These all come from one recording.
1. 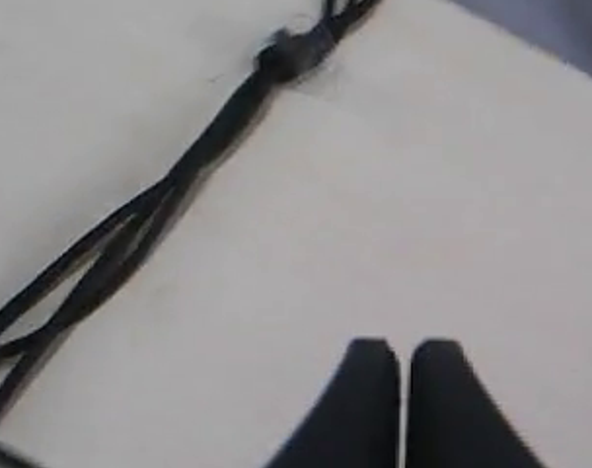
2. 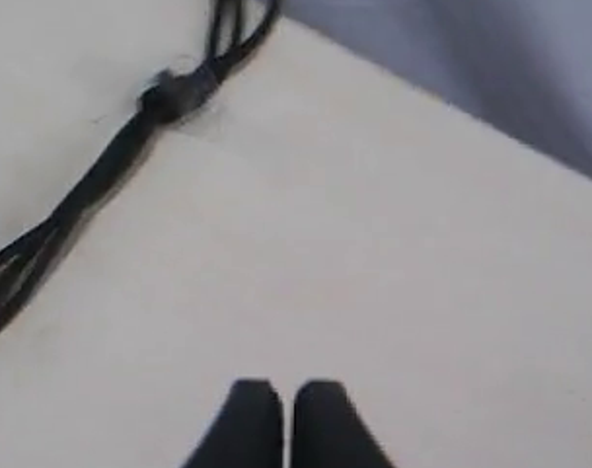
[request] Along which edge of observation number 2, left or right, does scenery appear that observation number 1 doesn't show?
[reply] right
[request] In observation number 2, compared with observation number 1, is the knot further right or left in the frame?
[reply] left
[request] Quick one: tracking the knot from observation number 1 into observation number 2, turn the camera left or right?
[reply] left
